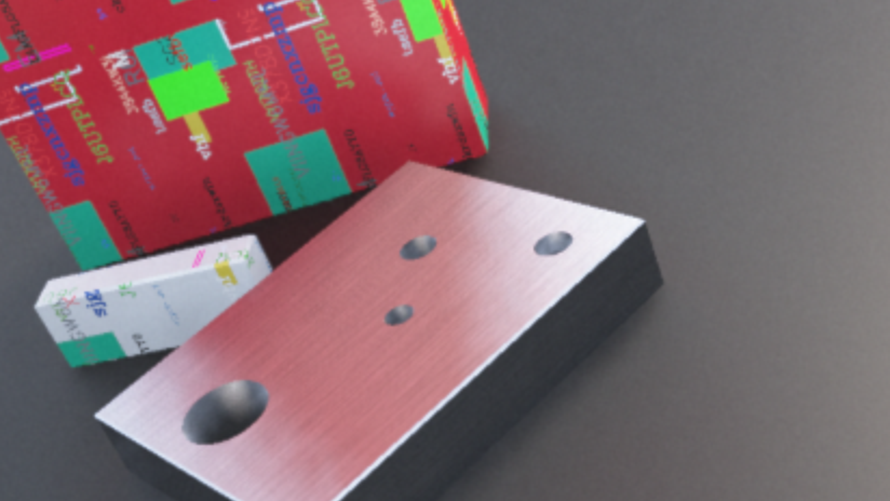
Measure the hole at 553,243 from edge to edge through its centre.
1 centimeter.
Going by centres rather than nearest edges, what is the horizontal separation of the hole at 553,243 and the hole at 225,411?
8 centimeters.
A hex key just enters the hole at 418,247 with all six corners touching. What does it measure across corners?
1 centimeter.
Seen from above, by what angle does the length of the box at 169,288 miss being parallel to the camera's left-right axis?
7°.
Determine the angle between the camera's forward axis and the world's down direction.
58°.
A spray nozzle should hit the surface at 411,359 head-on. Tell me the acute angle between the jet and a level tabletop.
90°.
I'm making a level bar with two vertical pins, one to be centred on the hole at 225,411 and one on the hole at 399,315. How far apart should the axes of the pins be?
4 centimeters.
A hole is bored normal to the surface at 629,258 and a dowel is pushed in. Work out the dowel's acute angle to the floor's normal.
90°.
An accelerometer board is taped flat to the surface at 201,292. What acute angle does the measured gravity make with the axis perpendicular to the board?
90°.
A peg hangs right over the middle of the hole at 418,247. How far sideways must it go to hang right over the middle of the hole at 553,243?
3 centimeters.
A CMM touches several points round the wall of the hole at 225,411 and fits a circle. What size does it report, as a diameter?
2 centimeters.
